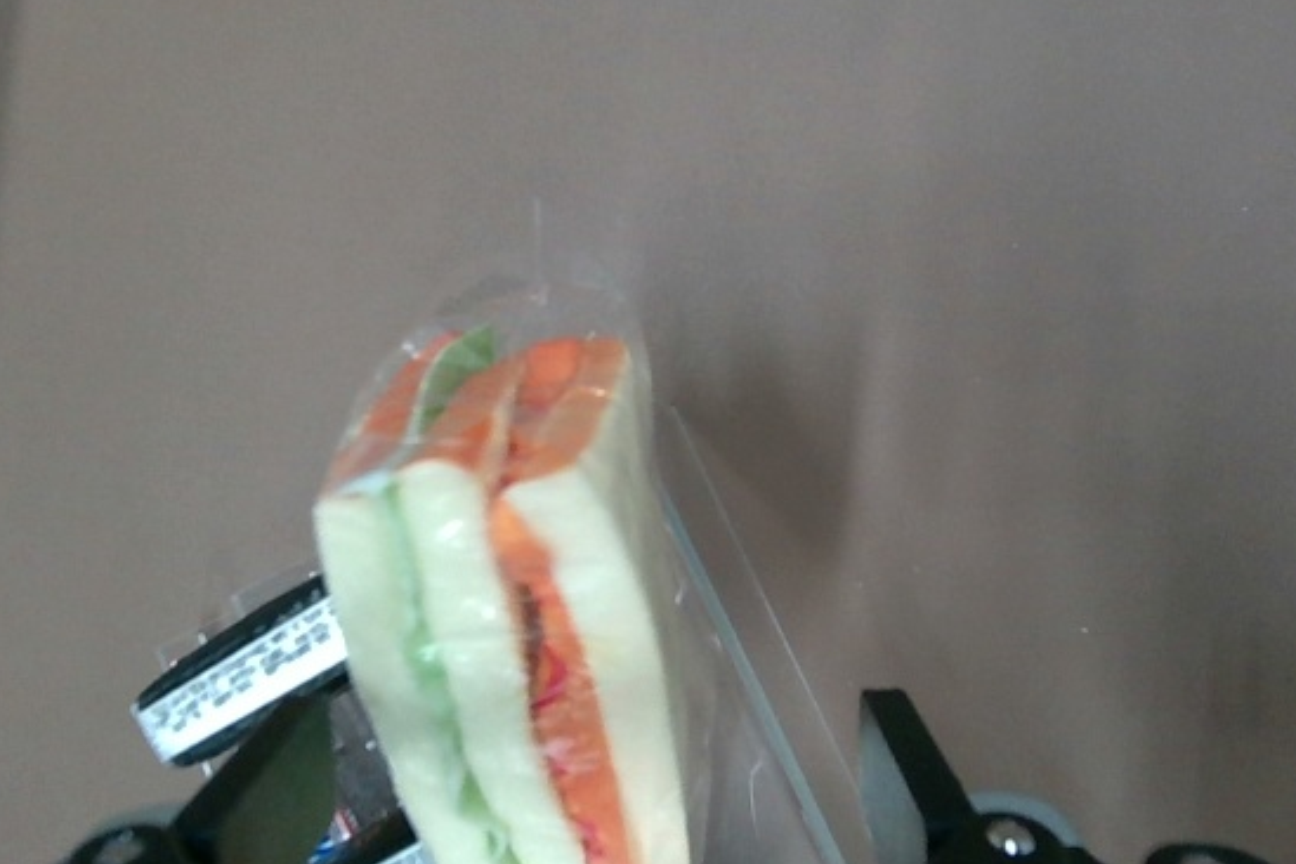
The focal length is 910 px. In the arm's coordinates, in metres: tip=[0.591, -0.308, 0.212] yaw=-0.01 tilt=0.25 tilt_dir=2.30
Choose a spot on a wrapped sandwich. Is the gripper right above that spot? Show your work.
Wrapped sandwich: pixel (522, 645)
Spot straight below the gripper: (604, 700)
Gap right in the picture: about -0.006 m
Gap up in the picture: about 0.015 m
Picture right, in the arm's axes = (cos(yaw), sin(yaw)) = (cos(-0.01), sin(-0.01)) = (1.000, -0.010)
Picture up, in the arm's axes = (-sin(yaw), cos(yaw)) = (0.010, 1.000)
Move = gap right * picture right + gap up * picture up = -0.006 * (1.000, -0.010) + 0.015 * (0.010, 1.000) = (-0.006, 0.015) m
Goal = tip + move = (0.591, -0.308) + (-0.006, 0.015) = (0.585, -0.293) m
Length of the move = sqrt((-0.006)^2 + 0.015^2) = 0.016 m
Lined up (within 0.02 m)? 0.016 < 0.02, so yes
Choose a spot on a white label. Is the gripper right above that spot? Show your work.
White label: pixel (251, 671)
Spot straight below the gripper: (604, 700)
Gap right in the picture: about -0.119 m
Gap up in the picture: about -0.016 m, after correcting for the viewing angle (in raw pixels, the point is above the landing spot)
Picture right, in the arm's axes = (cos(yaw), sin(yaw)) = (cos(-0.01), sin(-0.01)) = (1.000, -0.010)
Picture up, in the arm's axes = (-sin(yaw), cos(yaw)) = (0.010, 1.000)
Move = gap right * picture right + gap up * picture up = -0.119 * (1.000, -0.010) + (-0.016) * (0.010, 1.000) = (-0.119, -0.015) m
Goal = tip + move = (0.591, -0.308) + (-0.119, -0.015) = (0.472, -0.323) m
Length of the move = sqrt((-0.119)^2 + (-0.015)^2) = 0.120 m
Lined up (within 0.02 m)? 0.120 >= 0.02, so no
